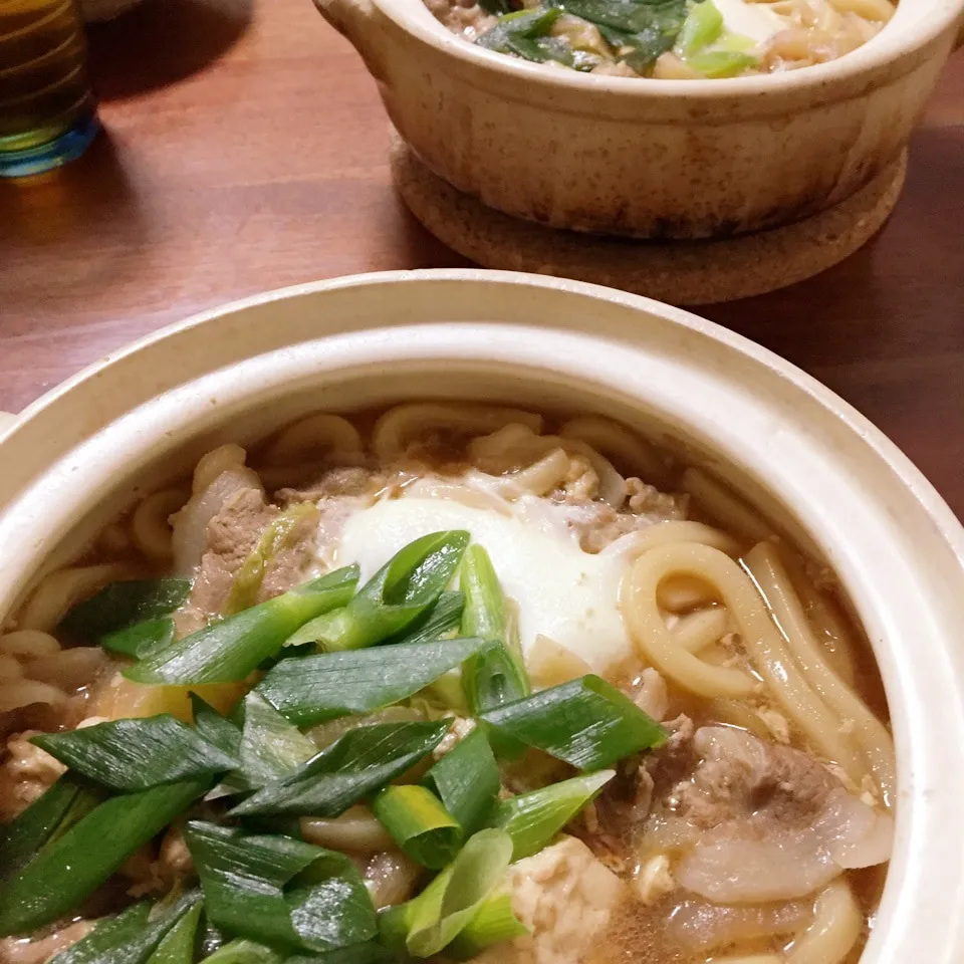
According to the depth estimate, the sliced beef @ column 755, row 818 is 28.1 cm from the camera.
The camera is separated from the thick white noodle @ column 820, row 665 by 29.4 cm.
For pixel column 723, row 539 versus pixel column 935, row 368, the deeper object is pixel column 935, row 368.
